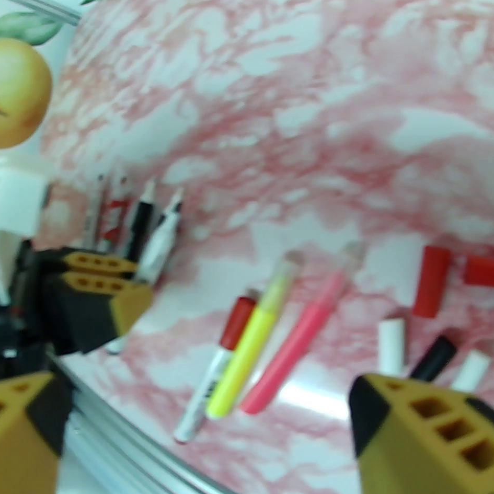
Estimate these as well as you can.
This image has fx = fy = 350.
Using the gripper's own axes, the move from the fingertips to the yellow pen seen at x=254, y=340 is 3 centimetres right, 8 centimetres down and 11 centimetres forward.
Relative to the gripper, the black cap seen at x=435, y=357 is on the right.
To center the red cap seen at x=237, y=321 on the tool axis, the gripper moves 2 centimetres right and 8 centimetres down.
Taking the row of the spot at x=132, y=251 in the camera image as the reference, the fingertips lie below it.
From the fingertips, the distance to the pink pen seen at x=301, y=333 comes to 12 centimetres.
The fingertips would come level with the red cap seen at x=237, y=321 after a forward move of 12 centimetres.
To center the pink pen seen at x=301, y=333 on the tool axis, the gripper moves 5 centimetres right and 6 centimetres down.
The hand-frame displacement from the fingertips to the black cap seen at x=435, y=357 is 12 centimetres right, 4 centimetres down and 4 centimetres forward.
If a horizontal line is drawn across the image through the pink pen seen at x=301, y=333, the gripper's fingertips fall below it.
